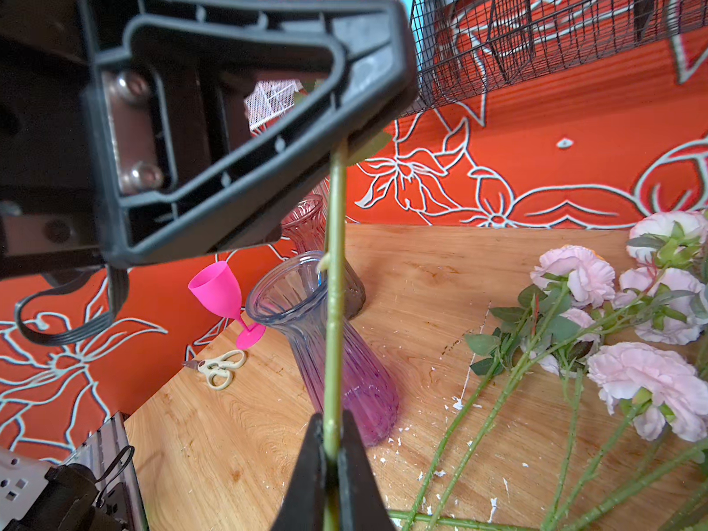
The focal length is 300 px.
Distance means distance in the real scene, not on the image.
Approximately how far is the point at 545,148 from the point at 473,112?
133mm

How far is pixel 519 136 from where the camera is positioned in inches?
20.82

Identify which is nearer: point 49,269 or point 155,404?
point 49,269

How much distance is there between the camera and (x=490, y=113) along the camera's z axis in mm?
535

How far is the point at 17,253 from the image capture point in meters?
0.07

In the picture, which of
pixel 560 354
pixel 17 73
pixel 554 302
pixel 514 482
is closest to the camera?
pixel 17 73

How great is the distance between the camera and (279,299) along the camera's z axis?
322mm

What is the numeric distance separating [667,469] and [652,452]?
0.01 meters

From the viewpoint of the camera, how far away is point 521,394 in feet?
1.18

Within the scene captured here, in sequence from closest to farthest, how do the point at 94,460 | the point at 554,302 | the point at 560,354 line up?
the point at 560,354
the point at 554,302
the point at 94,460

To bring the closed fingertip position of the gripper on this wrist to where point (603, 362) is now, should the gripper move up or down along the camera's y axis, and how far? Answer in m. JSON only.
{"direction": "down", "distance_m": 0.036}

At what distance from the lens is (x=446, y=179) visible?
0.66m

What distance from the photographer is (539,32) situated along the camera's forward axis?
42.8cm

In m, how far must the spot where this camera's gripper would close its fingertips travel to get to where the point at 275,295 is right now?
0.24

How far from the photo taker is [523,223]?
2.010 feet

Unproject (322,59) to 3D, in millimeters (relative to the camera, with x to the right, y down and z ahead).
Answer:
(-7, -44, 66)

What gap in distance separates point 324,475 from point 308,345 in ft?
0.76

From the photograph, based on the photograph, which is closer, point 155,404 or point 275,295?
point 275,295

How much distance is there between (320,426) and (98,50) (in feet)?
0.35

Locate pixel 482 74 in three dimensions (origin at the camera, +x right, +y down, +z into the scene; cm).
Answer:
(20.3, -28.9, 48.6)

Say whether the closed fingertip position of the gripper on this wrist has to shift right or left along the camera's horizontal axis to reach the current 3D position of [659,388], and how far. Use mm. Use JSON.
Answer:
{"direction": "right", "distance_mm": 251}

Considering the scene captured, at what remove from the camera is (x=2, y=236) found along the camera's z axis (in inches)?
2.49

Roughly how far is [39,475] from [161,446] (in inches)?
8.17

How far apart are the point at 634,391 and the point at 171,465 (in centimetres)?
59.3

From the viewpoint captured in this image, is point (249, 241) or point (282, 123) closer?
point (282, 123)

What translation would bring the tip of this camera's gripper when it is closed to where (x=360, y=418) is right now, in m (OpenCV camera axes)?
(0.014, 0.114, 0.246)

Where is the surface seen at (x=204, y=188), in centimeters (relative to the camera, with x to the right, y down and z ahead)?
(-3.7, -1.8, 6.9)
